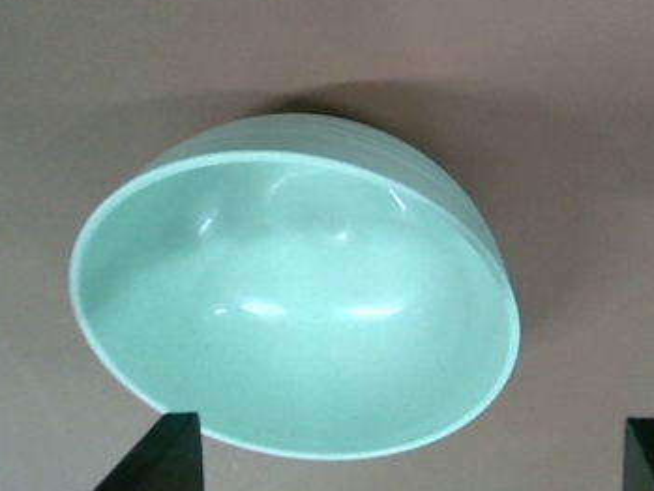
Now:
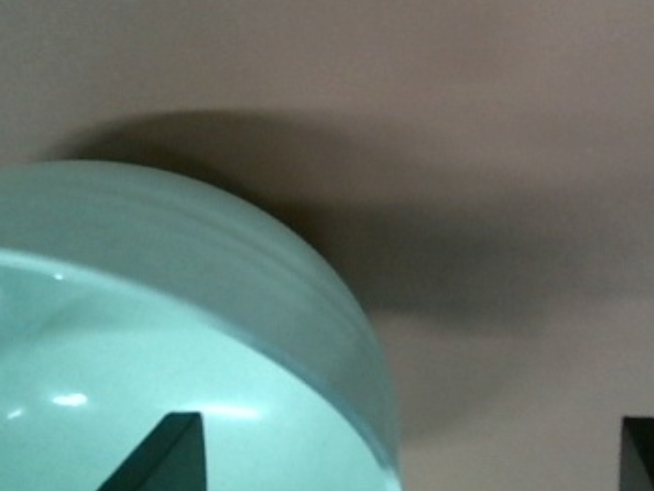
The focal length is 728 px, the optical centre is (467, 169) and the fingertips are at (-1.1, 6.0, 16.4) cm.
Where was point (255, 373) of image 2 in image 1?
[389, 280]
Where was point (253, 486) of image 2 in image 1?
[383, 370]
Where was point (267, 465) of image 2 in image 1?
[389, 356]
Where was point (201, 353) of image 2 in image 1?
[354, 263]
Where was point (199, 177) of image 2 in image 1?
[362, 125]
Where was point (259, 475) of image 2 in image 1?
[383, 364]
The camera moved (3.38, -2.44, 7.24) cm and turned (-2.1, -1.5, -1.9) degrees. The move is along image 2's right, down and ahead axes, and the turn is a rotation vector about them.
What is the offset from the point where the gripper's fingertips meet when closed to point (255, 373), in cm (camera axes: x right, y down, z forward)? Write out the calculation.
In image 1: (389, 280)
Lens distortion: small
Without the rotation = (389, 280) rotated by (2.1, 1.5, 1.9) degrees = (405, 250)
Disparity in x = 405 - 255 = 150 px
Pixels from centre = 405 - 467 = -62 px
Depth = (focal length * move right - pixels from centre * move ahead) / disparity = (728 * 3.38 - (-62) * 7.24) / 150 = (2460.64 - (-448.88)) / 150 = 2909.52 / 150 = 19.4 cm
Right of the camera = (x - centre x) * depth / focal length = (255 - 467) * 19.4 / 728 = -5.6 cm
Down from the camera = (y - centre y) * depth / focal length = (373 - 169) * 19.4 / 728 = 5.4 cm
From the fingertips = (right, down, depth) - fingertips = (-5.6, 5.4, 19.4) - (-1.1, 6.0, 16.4) = (-4.5, -0.6, 3.0) cm
Would the fingertips close on that exact spot? no
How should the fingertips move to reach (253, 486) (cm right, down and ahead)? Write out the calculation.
In image 1: (383, 370)
Lens distortion: small
Without the rotation = (383, 370) rotated by (2.1, 1.5, 1.9) degrees = (397, 339)
Disparity in y = 339 - 486 = -147 px
Pixels from centre = 339 - 169 = 170 px
Depth = (focal length * move down - pixels from centre * move ahead) / disparity = (728 * (-2.44) - 170 * 7.24) / (-147) = (-1776.32 - 1230.8) / (-147) = -3007.12 / (-147) = 20.5 cm
Right of the camera = (x - centre x) * depth / focal length = (253 - 467) * 20.5 / 728 = -6.0 cm
Down from the camera = (y - centre y) * depth / focal length = (486 - 169) * 20.5 / 728 = 8.9 cm
From the fingertips = (right, down, depth) - fingertips = (-6.0, 8.9, 20.5) - (-1.1, 6.0, 16.4) = (-4.9, 2.9, 4.1) cm
Would the fingertips close on that exact spot? no
